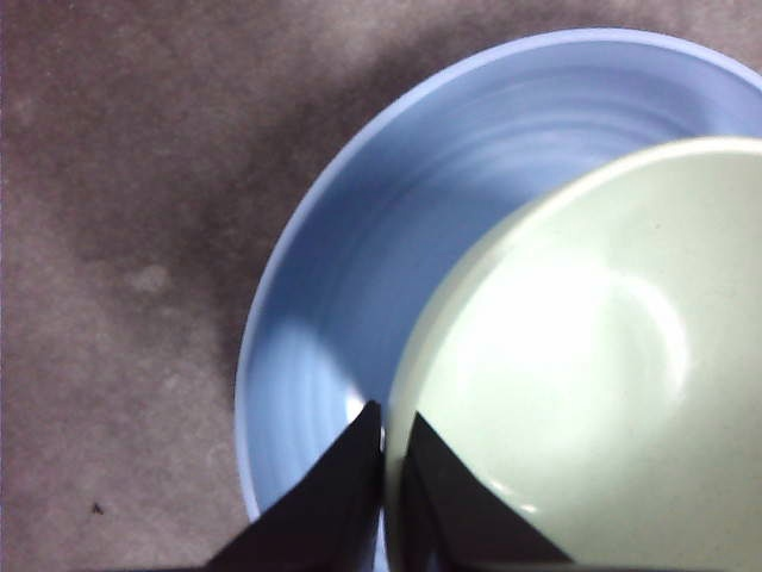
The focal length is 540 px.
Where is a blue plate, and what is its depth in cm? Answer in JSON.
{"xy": [347, 298], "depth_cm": 15.8}
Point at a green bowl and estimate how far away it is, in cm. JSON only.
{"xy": [572, 358], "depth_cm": 16.8}
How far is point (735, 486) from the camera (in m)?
0.161
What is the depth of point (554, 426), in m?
0.169
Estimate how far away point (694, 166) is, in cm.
12.2
